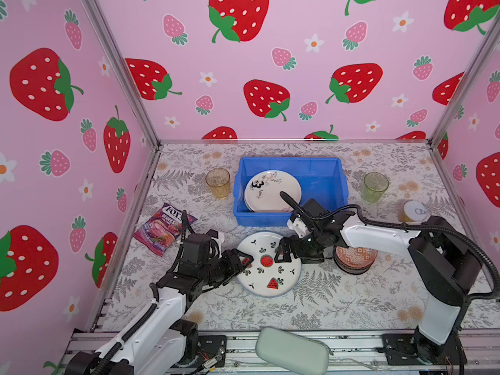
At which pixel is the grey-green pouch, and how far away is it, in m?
(288, 349), 0.733 m
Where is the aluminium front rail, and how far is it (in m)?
(346, 348), 0.773 m
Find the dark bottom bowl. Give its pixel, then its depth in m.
(350, 270), 0.816 m
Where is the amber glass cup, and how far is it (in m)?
(219, 184), 0.977 m
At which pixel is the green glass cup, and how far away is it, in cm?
(372, 191), 98.6 cm
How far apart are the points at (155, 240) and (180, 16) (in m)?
0.699
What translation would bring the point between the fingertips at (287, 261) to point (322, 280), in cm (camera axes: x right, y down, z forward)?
10.6, 5.8, 0.1
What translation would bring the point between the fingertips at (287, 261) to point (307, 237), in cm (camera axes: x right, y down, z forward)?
5.2, -8.9, -8.4
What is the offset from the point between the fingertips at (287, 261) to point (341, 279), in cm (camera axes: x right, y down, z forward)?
16.4, 5.5, 0.3
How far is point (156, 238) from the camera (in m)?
0.942
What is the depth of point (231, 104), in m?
1.145
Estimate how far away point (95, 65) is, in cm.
90.2
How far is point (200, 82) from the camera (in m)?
1.068
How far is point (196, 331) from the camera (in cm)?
67.5
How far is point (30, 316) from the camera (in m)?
0.645
